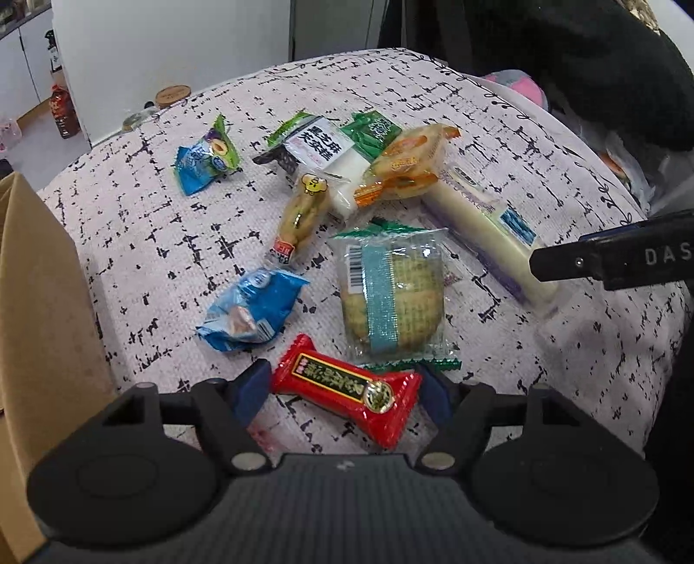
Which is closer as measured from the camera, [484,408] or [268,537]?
[268,537]

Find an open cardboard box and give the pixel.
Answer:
(39, 304)

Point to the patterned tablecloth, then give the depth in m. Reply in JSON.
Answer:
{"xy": [434, 96], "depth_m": 0.304}

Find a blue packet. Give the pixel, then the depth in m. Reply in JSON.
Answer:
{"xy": [252, 313], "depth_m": 0.145}

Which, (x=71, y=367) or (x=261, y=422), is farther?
(x=261, y=422)

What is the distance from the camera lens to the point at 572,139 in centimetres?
27.8

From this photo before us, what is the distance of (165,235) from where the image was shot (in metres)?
0.19

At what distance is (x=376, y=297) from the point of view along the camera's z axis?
5.80 inches

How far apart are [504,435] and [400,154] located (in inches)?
6.74

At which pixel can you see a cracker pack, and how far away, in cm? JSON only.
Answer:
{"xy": [391, 300], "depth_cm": 14.7}

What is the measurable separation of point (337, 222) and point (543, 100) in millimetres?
333

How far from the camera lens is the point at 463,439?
0.07 m

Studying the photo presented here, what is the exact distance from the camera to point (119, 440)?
5.5cm

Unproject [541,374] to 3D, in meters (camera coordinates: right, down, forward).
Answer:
(0.110, 0.047, 0.152)

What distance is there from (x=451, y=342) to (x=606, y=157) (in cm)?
43.0

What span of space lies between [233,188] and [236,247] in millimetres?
55

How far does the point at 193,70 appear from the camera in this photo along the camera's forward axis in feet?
3.11

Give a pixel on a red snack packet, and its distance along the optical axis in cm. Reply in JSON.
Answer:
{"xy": [347, 391], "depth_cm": 13.8}

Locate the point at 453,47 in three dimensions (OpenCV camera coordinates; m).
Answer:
(0.139, -0.308, 0.307)

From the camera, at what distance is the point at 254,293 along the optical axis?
146 mm

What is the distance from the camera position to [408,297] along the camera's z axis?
0.483ft

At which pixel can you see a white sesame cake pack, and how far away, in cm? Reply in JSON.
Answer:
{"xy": [321, 152], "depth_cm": 18.6}

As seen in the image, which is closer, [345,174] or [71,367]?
[71,367]
